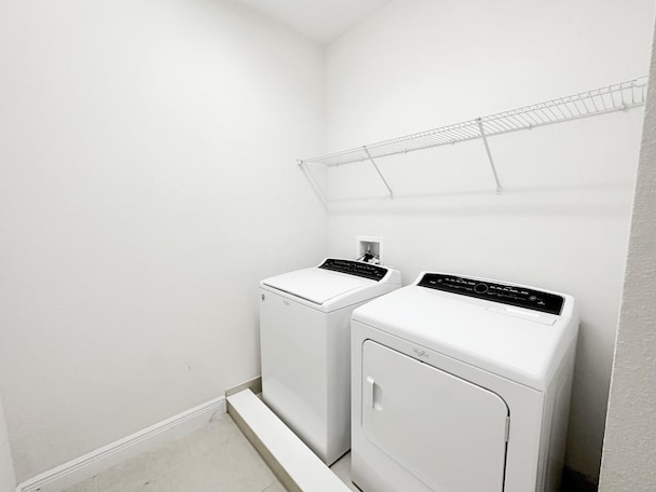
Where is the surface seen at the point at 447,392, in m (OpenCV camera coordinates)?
(0.42, 0.51, 0.95)

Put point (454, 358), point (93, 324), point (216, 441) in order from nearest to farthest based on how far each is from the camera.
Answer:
point (454, 358), point (93, 324), point (216, 441)

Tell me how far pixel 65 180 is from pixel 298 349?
1434 mm

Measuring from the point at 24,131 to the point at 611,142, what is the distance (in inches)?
99.5

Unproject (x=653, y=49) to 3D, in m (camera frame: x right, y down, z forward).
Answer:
(0.50, -0.30, 0.41)

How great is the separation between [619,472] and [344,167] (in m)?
2.09

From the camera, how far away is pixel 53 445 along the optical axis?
4.54 feet

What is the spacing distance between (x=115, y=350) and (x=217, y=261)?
0.71m

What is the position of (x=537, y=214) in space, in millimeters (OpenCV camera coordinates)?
(1022, -154, 1330)

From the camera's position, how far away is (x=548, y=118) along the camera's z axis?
128 centimetres

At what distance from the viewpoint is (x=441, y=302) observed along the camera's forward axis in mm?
1315

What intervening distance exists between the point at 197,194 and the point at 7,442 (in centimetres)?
144

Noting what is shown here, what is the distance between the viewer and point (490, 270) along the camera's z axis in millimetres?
1507

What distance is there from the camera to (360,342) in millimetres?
1244

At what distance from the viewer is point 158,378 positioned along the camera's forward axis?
5.49ft

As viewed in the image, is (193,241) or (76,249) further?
(193,241)

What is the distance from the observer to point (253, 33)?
1915 millimetres

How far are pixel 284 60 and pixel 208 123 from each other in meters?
0.82

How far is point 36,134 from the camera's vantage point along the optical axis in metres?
1.27

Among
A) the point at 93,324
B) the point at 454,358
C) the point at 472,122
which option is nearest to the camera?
the point at 454,358

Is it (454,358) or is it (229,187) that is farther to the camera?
(229,187)

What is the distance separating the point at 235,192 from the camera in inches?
74.8
